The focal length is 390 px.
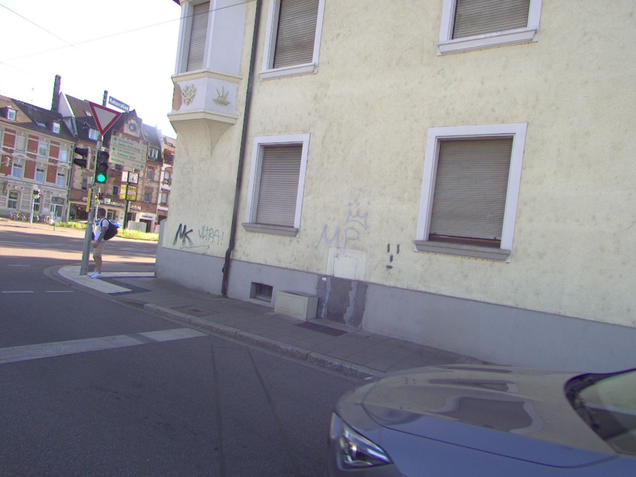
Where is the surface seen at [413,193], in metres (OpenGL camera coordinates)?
(1.68, 0.76, -6.92)

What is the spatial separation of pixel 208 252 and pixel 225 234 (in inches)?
26.9

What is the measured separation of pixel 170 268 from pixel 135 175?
1069 inches

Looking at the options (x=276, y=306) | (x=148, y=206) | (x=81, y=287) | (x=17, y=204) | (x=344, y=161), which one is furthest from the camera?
(x=148, y=206)

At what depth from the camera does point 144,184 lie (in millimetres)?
64559

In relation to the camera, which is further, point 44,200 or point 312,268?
point 44,200

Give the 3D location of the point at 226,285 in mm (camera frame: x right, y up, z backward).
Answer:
(-2083, -1034, -8950)

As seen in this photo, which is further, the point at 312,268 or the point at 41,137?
the point at 41,137

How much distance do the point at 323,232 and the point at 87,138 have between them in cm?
6024

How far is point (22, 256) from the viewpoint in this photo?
12.7m

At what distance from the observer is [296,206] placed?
8.27m

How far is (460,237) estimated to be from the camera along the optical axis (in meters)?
6.63

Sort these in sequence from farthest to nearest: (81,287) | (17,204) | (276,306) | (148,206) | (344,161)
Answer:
(148,206) > (17,204) > (81,287) > (276,306) > (344,161)

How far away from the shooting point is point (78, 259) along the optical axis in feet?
46.0

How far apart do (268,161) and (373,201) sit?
9.36ft

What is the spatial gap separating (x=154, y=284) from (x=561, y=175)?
8.93 meters

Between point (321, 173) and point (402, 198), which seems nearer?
point (402, 198)

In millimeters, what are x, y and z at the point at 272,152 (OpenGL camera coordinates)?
(-1024, 1862, -8901)

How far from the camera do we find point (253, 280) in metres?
8.60

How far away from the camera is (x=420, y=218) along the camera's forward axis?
22.4 ft

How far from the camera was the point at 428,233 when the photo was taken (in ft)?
22.5

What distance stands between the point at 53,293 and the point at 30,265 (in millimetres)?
4268

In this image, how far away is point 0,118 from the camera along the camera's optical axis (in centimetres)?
4799
